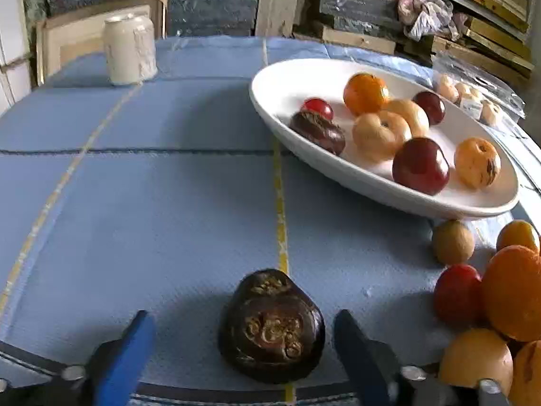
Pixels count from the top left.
In standard image coordinates, where y grows downward, which of the dark brown wrinkled fruit @ (273, 326) or the dark red round fruit @ (421, 168) has the larger y value?

the dark brown wrinkled fruit

Does the left half of the photo contain less or more of the dark red round fruit @ (421, 168) than the right half?

less

Looking at this photo, which side of the dark brown wrinkled fruit @ (273, 326) holds the orange @ (365, 92), left or right?

right

To shift the view from the dark brown wrinkled fruit @ (273, 326) toward the dark red round fruit @ (421, 168), should the camera pan right or left?

right

Lowering the maximum range of a depth filter until one of the orange @ (365, 92) or the dark red round fruit @ (421, 168) is dropped, which goes first?

the orange

